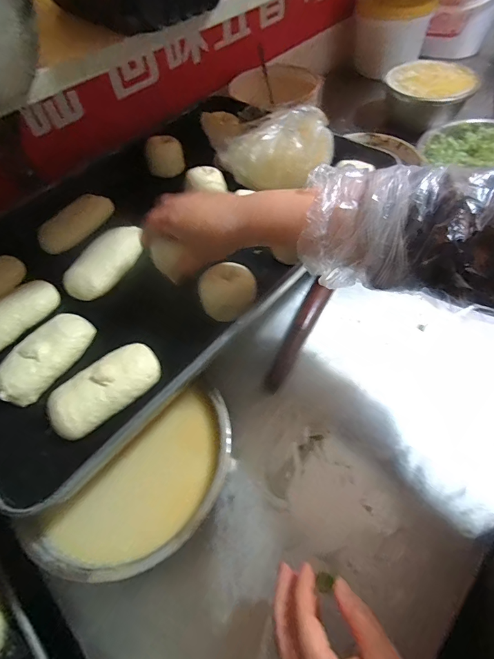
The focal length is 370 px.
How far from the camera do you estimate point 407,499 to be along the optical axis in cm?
41.8

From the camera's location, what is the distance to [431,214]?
267 millimetres

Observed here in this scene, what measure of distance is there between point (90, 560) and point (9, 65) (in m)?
0.402

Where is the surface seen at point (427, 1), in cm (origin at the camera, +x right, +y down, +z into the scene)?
(46.4, -84.5, 88.7)

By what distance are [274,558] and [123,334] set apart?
37.8 cm

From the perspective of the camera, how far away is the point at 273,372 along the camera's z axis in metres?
0.499

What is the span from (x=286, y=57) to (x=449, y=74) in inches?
15.69

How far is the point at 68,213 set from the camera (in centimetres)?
52.7

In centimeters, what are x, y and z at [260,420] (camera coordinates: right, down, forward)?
(1.7, 11.4, 47.0)

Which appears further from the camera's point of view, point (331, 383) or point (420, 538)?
point (331, 383)

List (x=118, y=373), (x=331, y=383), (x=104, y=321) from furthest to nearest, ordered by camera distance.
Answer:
(x=104, y=321), (x=331, y=383), (x=118, y=373)

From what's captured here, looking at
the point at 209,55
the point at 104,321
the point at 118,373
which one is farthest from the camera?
the point at 209,55

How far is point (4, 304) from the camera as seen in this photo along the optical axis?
1.443ft

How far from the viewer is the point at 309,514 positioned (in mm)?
420

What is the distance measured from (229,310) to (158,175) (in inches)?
13.09

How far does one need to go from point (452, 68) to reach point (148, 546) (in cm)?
104.7

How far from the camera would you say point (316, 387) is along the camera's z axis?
498 mm

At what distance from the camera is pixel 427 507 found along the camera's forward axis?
0.412 meters

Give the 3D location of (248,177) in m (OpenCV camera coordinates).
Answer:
(0.002, -0.216, 0.502)

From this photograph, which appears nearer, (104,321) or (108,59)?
(108,59)

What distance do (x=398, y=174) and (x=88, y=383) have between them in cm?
34.3

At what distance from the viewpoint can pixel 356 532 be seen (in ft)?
1.328

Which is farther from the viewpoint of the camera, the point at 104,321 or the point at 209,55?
the point at 209,55
